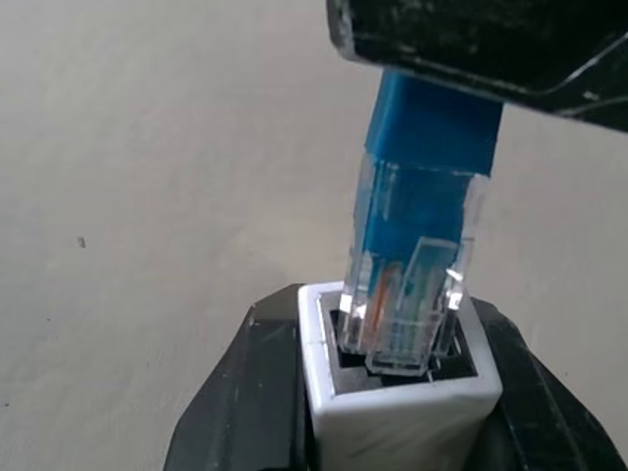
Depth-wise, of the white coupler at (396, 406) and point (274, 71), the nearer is the white coupler at (396, 406).
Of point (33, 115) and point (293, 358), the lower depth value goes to point (293, 358).
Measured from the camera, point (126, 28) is 0.120 metres away.
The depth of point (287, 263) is 0.106 metres.
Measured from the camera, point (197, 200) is 0.107 metres away.
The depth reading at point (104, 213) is 0.101 metres.
